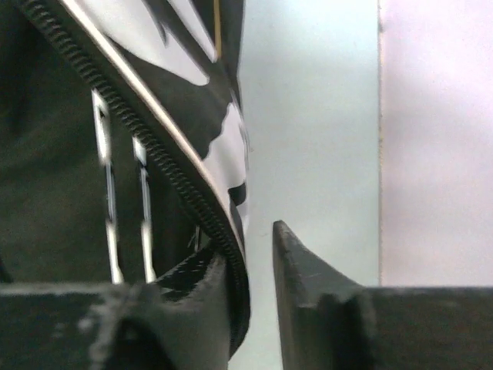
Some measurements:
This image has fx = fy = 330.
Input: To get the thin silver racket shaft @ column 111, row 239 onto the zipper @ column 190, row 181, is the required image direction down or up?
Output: up
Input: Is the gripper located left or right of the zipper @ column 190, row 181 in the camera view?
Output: right
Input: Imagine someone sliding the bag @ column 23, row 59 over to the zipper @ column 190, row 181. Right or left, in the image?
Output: right
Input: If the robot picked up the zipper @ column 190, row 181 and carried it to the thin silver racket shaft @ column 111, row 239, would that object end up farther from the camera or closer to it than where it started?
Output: farther
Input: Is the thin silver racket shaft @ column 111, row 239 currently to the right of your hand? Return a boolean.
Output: False
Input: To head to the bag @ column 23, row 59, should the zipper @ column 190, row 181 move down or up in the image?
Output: up
